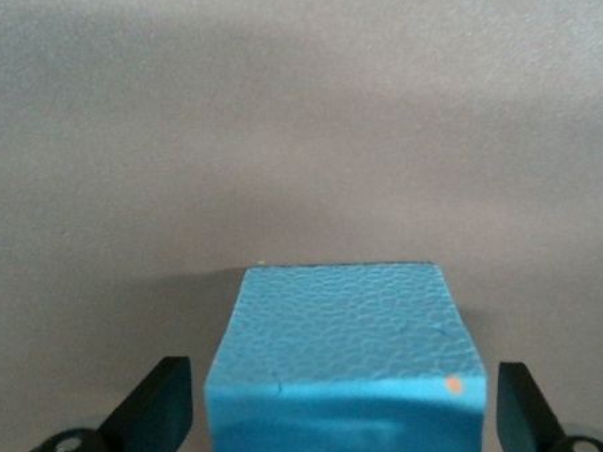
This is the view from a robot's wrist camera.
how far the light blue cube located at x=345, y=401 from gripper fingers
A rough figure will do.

6 centimetres

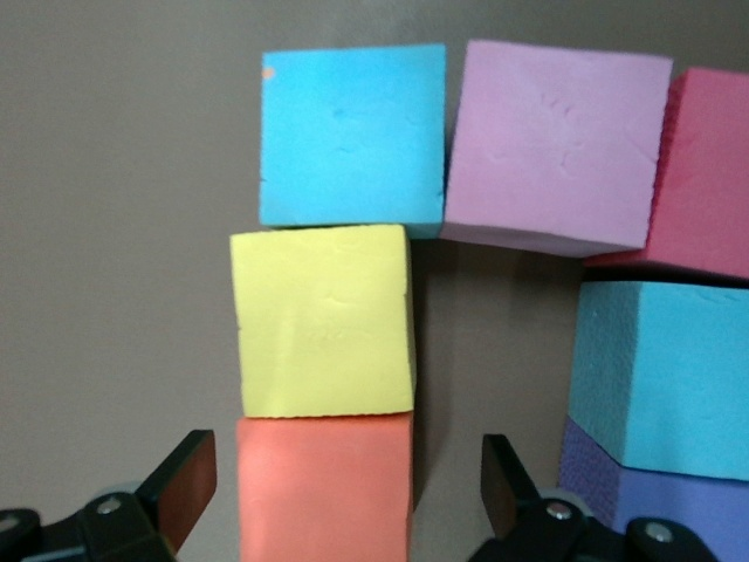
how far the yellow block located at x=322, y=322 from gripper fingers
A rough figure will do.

5 centimetres

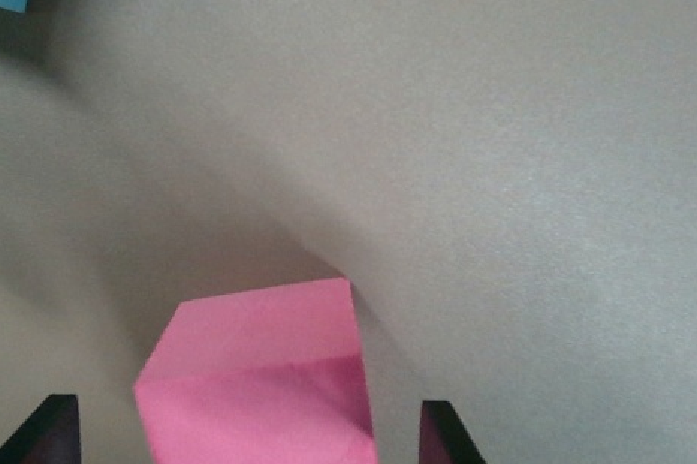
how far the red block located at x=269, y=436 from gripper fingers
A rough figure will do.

2 centimetres

